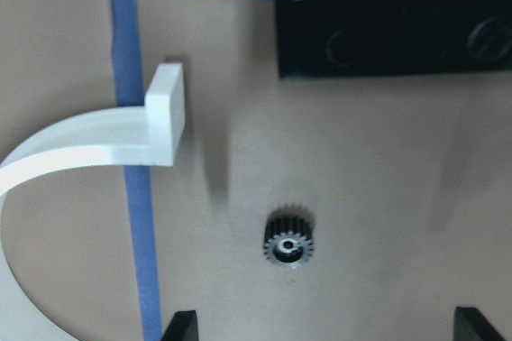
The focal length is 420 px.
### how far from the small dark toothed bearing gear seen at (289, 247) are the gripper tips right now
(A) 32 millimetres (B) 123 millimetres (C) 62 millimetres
A

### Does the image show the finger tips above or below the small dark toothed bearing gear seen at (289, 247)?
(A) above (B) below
B

